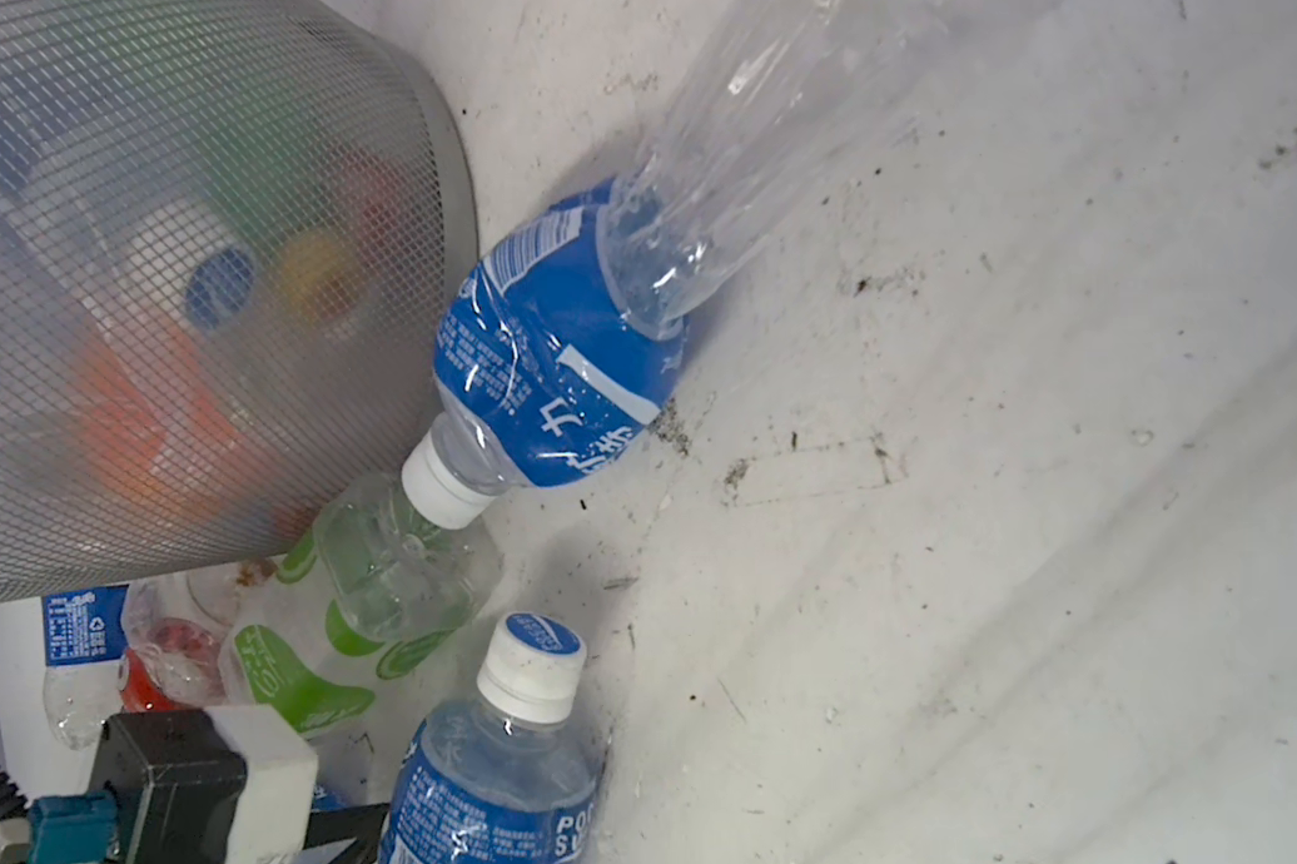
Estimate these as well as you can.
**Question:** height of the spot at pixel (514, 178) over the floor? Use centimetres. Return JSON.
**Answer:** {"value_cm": 0.0}

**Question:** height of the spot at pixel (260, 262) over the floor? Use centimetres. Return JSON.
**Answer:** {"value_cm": 9.1}

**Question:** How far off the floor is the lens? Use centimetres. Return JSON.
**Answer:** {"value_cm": 22.6}

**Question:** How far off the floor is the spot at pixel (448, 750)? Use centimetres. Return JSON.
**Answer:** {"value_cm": 5.3}

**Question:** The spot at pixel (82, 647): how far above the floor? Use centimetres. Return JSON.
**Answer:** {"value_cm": 4.8}

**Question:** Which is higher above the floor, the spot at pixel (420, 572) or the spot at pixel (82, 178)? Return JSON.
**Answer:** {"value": "spot at pixel (82, 178)"}

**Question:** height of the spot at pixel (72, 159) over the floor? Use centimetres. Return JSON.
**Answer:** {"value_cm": 14.6}

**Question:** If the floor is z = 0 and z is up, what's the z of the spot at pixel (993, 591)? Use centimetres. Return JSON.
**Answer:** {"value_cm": 0.0}

